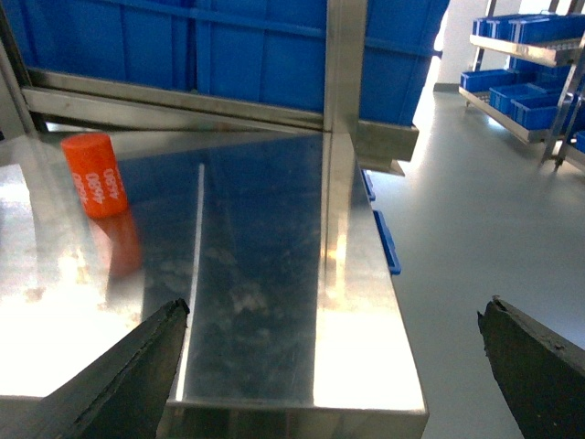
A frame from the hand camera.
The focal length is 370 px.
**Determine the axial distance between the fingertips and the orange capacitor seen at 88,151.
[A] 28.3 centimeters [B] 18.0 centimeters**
A

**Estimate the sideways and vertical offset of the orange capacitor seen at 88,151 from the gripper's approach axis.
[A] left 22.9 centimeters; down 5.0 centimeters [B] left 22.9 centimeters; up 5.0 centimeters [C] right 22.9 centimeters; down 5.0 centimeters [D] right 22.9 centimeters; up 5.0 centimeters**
A

